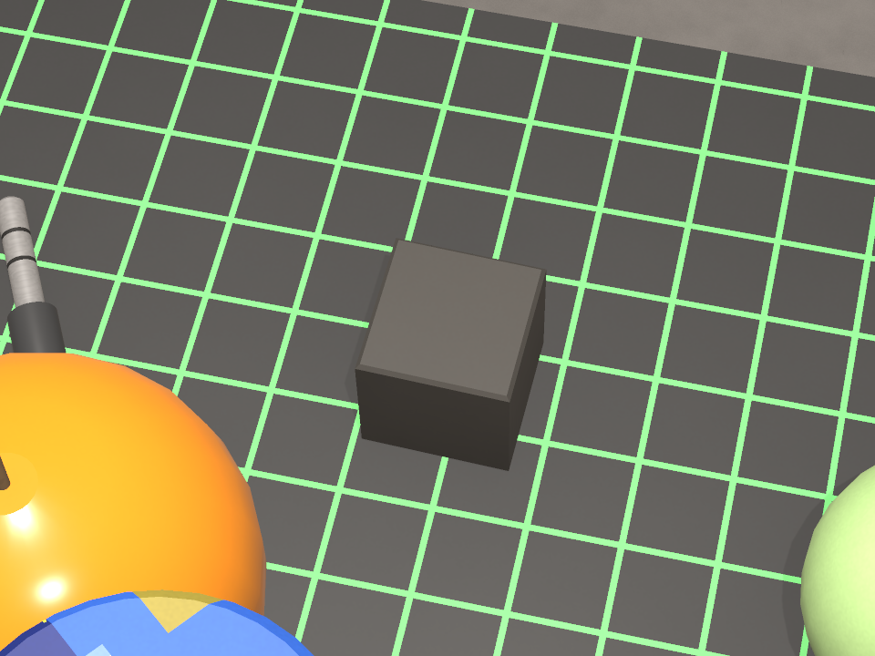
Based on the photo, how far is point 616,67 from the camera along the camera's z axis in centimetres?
55.5

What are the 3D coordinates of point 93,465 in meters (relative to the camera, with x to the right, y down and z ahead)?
(-0.060, 0.024, 0.421)

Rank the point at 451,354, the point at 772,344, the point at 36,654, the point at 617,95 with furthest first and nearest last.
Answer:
the point at 617,95 > the point at 772,344 > the point at 451,354 > the point at 36,654

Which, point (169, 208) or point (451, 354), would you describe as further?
point (169, 208)

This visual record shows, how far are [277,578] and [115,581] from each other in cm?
8.1

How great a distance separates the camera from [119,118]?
551 millimetres

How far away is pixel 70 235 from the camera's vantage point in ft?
1.755

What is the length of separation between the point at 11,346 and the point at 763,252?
0.164m

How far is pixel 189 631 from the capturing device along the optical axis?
0.348 meters

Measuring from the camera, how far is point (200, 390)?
515 millimetres

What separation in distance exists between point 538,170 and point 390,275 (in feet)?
0.211

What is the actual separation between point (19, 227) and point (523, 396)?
117 mm

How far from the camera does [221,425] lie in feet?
1.675

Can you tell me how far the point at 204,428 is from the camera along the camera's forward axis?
0.447 m

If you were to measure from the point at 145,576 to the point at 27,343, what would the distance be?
10.6cm

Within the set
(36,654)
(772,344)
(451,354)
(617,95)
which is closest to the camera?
(36,654)

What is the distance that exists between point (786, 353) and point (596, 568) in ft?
0.213

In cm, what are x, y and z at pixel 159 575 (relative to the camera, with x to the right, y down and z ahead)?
(-4.8, 4.3, 41.9)

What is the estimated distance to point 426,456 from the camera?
0.506 meters

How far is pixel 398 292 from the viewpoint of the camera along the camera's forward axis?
489 mm

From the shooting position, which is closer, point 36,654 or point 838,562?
point 36,654

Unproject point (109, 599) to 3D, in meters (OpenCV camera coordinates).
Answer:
(-0.047, 0.039, 0.352)

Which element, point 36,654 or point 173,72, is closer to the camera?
point 36,654
